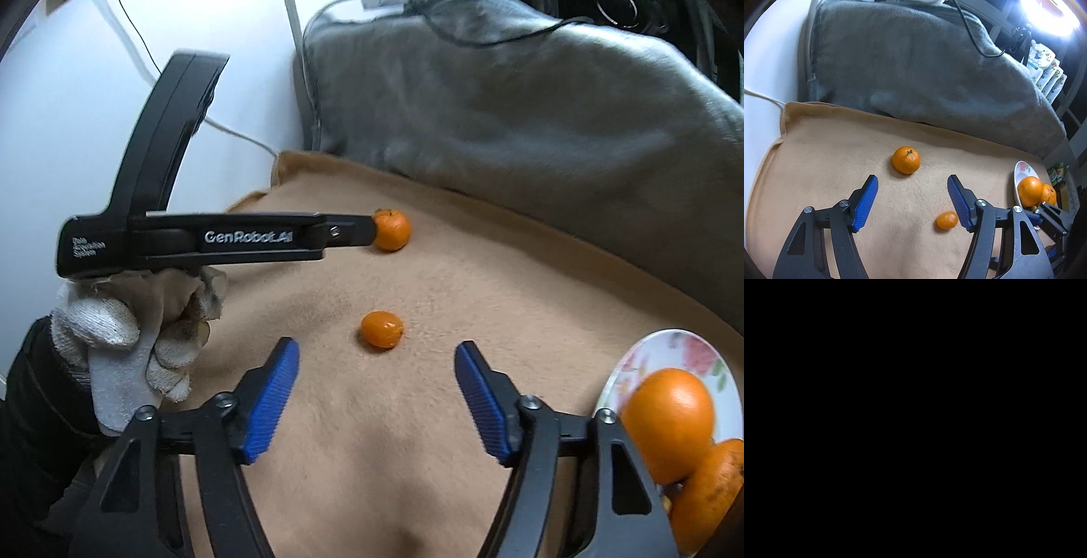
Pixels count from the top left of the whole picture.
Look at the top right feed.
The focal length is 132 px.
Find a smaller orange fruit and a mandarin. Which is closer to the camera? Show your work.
Smaller orange fruit: pixel (947, 220), depth ~ 13.4 cm
Mandarin: pixel (906, 160), depth ~ 15.9 cm
Comparison: 13.4 < 15.9
Closer to the camera: smaller orange fruit
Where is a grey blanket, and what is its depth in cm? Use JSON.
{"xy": [926, 75], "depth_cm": 16.0}
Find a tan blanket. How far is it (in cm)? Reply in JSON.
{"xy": [829, 172], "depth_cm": 13.8}
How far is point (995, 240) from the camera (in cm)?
13.4
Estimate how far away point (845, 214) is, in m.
0.063
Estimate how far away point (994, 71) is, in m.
0.152
